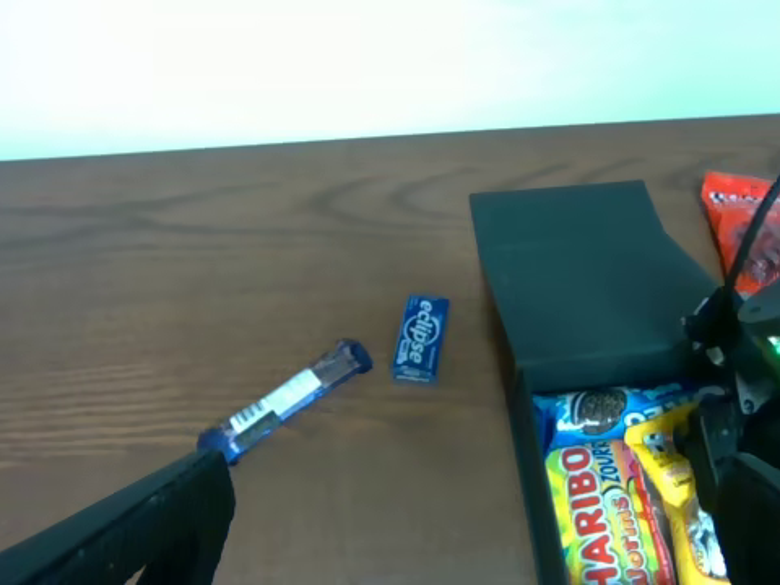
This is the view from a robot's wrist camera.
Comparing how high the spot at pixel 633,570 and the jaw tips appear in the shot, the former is lower.
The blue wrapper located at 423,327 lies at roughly 46.4 cm from the camera.
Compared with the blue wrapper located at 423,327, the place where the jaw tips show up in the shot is lower.
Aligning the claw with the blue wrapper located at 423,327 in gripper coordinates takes 4.1 cm to the left and 15.9 cm down.
